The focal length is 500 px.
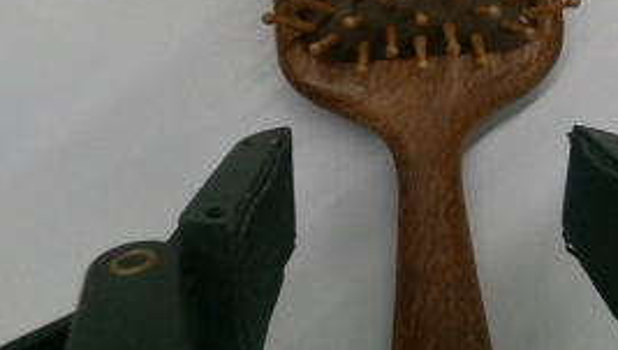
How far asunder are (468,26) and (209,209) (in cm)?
8.3

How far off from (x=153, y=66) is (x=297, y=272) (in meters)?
0.08

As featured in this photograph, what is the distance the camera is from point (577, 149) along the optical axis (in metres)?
0.09

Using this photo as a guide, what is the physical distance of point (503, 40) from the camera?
0.12m

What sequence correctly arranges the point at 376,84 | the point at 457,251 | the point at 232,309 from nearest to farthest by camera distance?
the point at 232,309
the point at 457,251
the point at 376,84

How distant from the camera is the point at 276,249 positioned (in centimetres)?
8.8

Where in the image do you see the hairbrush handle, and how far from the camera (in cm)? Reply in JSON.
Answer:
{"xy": [433, 239], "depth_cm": 10.7}

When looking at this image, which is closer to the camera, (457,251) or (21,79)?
(457,251)

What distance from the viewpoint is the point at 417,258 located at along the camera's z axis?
105 mm

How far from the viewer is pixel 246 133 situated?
157mm

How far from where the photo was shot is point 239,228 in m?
0.07

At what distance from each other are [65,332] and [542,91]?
0.13 meters

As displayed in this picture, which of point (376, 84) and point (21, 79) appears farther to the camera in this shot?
point (21, 79)

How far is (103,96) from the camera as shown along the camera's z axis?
168 mm

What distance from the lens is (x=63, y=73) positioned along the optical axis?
0.17 meters

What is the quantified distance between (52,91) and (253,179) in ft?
0.39

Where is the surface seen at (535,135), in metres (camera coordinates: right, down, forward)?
(0.067, -0.011, 0.140)

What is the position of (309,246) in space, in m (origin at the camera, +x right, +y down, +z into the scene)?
(0.001, 0.020, 0.147)
